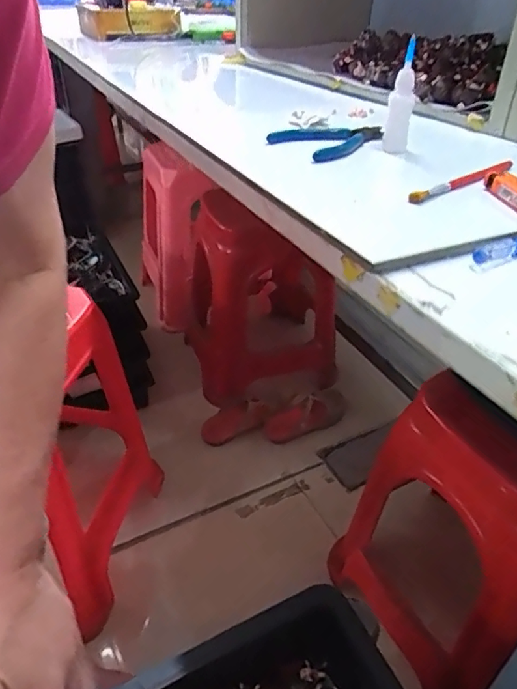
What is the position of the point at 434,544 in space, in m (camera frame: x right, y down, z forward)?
(0.340, 0.386, 0.989)

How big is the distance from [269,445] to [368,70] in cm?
79.5

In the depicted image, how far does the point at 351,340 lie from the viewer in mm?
1391

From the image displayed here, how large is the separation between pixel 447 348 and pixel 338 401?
107.4 centimetres

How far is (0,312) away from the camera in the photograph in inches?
12.27

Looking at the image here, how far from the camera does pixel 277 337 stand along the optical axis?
1.560 m

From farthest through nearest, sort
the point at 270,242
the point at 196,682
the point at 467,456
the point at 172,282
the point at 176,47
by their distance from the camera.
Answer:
the point at 172,282, the point at 270,242, the point at 176,47, the point at 467,456, the point at 196,682

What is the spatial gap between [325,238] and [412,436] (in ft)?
1.439

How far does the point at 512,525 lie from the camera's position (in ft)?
1.878

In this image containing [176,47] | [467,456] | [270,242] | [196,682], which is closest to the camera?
[196,682]

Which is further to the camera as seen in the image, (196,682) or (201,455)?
(201,455)

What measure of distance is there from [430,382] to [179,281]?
0.942 m

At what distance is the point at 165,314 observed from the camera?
1.579 meters

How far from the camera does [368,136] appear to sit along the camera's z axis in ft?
1.636

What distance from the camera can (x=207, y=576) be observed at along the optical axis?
1061 millimetres

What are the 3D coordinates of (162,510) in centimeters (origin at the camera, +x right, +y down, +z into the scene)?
(-21.0, 36.2, 112.2)

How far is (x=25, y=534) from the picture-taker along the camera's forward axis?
12.94 inches

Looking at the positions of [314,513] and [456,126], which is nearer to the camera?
[456,126]

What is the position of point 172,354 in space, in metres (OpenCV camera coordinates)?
(-0.279, 0.033, 1.661)

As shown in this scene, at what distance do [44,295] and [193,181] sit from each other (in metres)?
1.064

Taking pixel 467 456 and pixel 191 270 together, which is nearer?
pixel 467 456

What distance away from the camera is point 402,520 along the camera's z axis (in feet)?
3.372
